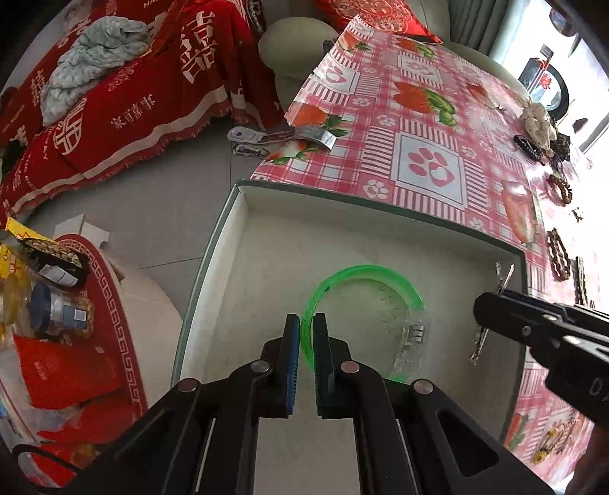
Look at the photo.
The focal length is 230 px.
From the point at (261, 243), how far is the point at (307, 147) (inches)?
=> 3.8
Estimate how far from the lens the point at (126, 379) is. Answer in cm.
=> 29.4
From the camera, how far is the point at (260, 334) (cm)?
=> 13.3
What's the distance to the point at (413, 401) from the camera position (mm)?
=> 60
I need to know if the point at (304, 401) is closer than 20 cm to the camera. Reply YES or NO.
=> YES
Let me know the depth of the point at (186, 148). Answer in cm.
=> 85.7
